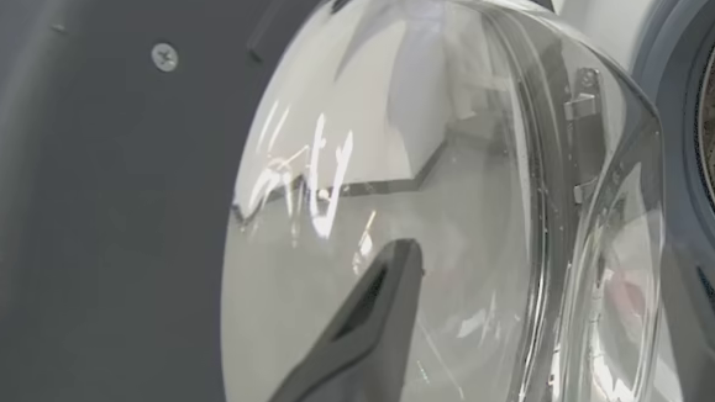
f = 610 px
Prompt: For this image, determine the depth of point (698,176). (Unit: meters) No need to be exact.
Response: 0.47 meters or so.

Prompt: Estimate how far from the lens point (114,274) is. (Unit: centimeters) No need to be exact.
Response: Roughly 17 centimeters.

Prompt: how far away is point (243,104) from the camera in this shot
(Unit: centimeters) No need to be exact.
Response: About 20 centimeters from the camera.

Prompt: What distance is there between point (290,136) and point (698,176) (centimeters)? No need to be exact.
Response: About 40 centimeters.

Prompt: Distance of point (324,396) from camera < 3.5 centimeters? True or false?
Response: false

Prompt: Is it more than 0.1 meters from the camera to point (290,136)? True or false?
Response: true

